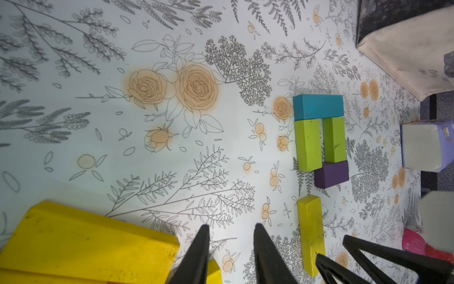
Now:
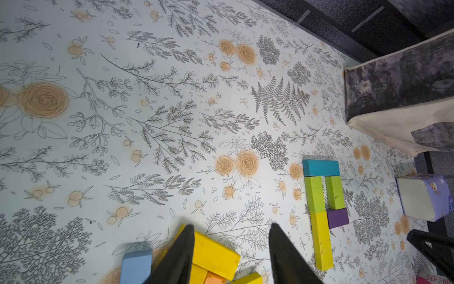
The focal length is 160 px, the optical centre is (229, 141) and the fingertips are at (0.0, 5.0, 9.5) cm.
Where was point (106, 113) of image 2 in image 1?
out of view
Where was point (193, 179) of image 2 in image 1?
[67, 112]
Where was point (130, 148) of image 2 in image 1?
out of view
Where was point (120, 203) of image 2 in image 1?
out of view
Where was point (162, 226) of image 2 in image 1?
out of view
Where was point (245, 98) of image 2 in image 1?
out of view
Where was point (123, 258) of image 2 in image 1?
out of view
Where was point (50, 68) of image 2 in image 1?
out of view
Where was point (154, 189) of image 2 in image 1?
out of view
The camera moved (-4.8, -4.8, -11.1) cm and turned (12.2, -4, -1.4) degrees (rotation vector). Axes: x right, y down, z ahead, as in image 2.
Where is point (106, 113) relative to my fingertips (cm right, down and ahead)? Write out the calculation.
Match in image 1: out of view, so can't triangulate
Depth by eye ≈ 19.5 cm
Right of the camera ≈ -15.0 cm
Down from the camera ≈ -3.2 cm
From the fingertips = (right, down, depth) − fingertips = (-15.0, -3.2, 19.5) − (0.0, 5.0, 9.5) = (-15.0, -8.2, 10.0) cm
Between the fingers? no
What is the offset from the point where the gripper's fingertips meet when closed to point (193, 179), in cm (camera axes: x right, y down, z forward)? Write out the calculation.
Match in image 1: (67, 112)
Lens distortion: small
With the camera's turn undone = (67, 112) rotated by (-12.2, 4, 1.4) degrees = (91, 144)
Parallax in x = 91 − 193 = -102 px
Pixels from centre = 91 − 229 = -138 px
Depth = (focal length × move right − pixels from centre × move ahead) / parallax = (160 × (-4.8) − (-138) × (-11.1)) / (-102) = (-768 − 1531.8) / (-102) = -2299.8 / (-102) = 22.5 cm
Right of the camera ≈ -5.0 cm
Down from the camera ≈ 5.1 cm
From the fingertips = (right, down, depth) − fingertips = (-5.0, 5.1, 22.5) − (0.0, 5.0, 9.5) = (-5.0, 0.1, 13.0) cm
Between the fingers? no
